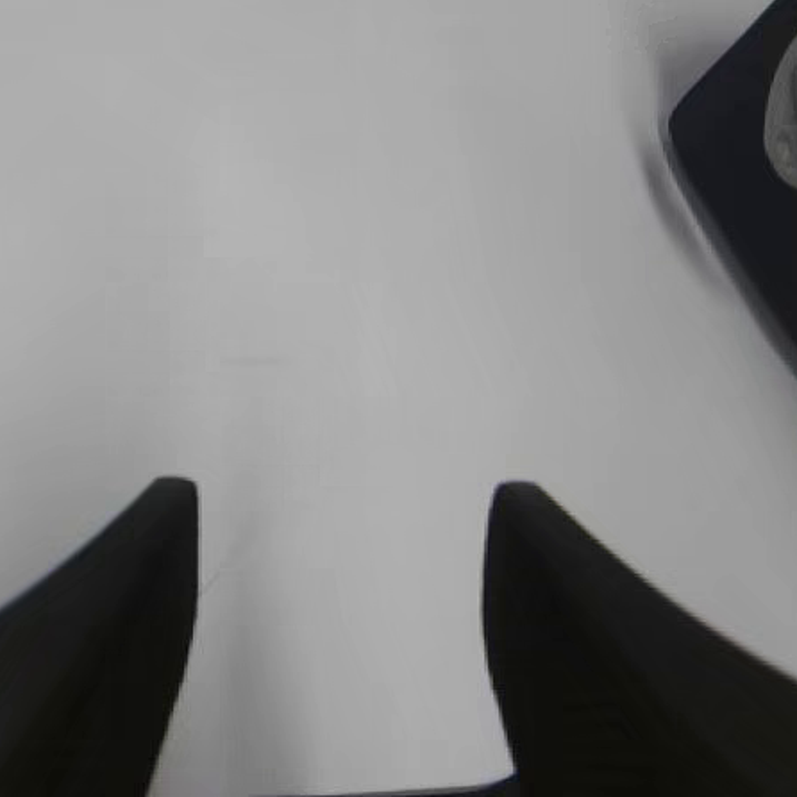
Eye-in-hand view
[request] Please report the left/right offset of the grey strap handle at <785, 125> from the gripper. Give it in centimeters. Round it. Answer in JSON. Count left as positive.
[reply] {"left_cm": -18}
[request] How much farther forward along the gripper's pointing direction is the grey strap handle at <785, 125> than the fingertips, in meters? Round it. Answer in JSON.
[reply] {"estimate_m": 0.27}
